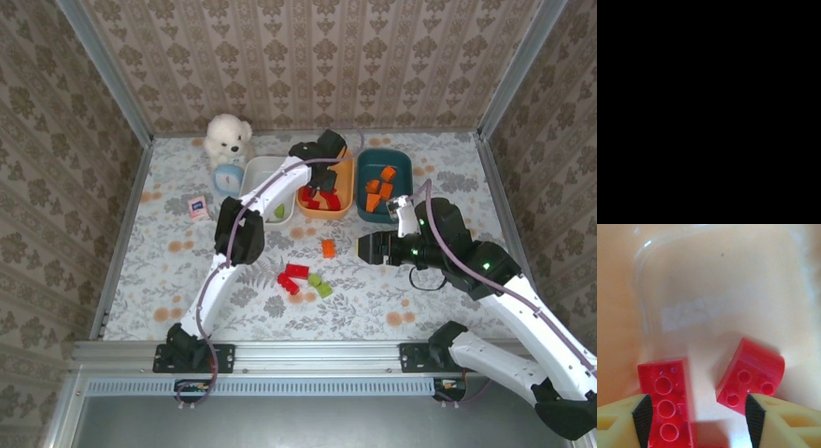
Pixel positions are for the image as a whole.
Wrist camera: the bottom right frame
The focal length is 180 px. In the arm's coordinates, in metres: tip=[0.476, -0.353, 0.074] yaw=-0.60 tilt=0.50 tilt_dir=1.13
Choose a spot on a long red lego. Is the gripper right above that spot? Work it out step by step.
Long red lego: at (666, 403)
Spot straight below the gripper: (703, 383)
Error right in the image ~ -0.023 m
Error up in the image ~ -0.009 m
Image right, in the arm's axes = (cos(yaw), sin(yaw)) = (cos(-0.60), sin(-0.60)) = (0.825, -0.565)
Image up, in the arm's axes = (-sin(yaw), cos(yaw)) = (0.565, 0.825)
Move = error right * image right + error up * image up = -0.023 * (0.825, -0.565) + (-0.009) * (0.565, 0.825) = (-0.024, 0.006) m
New position = tip + move = (0.476, -0.353) + (-0.024, 0.006) = (0.452, -0.347) m
Length of the move = sqrt((-0.024)**2 + 0.006**2) = 0.025 m
Lined up (within 0.02 m)? 0.025 >= 0.02, so no
